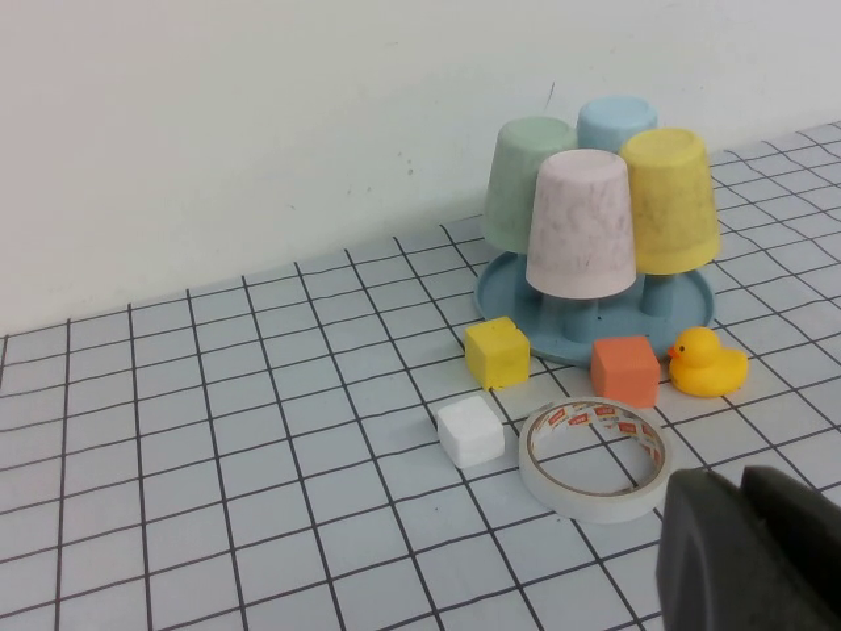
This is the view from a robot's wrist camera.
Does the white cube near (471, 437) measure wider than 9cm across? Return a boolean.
False
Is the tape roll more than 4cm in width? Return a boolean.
True
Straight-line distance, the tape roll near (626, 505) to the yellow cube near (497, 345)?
13.9cm
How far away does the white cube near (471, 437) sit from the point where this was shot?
48.1cm
